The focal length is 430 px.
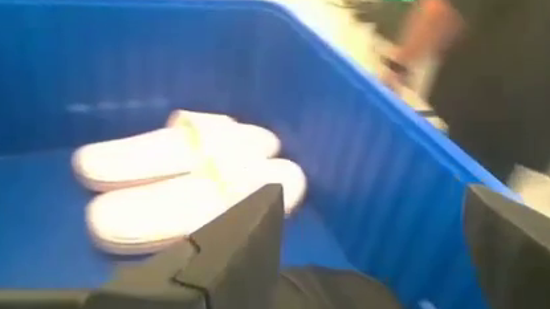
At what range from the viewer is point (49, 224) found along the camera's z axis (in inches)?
19.72

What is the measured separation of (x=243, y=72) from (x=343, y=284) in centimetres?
35.3

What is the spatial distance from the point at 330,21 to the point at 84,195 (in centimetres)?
326.6

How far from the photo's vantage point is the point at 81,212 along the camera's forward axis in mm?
520

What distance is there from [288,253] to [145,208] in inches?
6.62

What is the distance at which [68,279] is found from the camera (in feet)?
1.468

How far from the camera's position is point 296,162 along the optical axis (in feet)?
1.984

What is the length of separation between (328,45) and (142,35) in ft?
0.779

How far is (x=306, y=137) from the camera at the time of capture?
570 mm

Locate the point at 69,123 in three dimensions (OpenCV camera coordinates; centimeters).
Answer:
(-26.8, -4.1, 60.3)

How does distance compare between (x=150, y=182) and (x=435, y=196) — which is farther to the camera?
(x=150, y=182)

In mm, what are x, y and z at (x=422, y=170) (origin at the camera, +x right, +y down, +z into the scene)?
(134, 14, 376)

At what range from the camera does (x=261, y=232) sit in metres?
0.092

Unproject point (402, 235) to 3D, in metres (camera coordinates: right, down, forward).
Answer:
(0.125, 0.079, 0.410)

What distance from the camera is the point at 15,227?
493 millimetres

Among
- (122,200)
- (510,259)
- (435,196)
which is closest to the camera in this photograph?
(510,259)

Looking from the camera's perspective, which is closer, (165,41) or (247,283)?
(247,283)

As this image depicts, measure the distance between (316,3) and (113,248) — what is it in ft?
12.190

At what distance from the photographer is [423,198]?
377mm

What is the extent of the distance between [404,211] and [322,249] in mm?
145

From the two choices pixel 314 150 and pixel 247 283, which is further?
pixel 314 150

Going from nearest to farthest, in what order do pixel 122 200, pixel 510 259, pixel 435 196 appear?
pixel 510 259, pixel 435 196, pixel 122 200

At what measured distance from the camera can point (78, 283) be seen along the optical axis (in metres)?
0.444
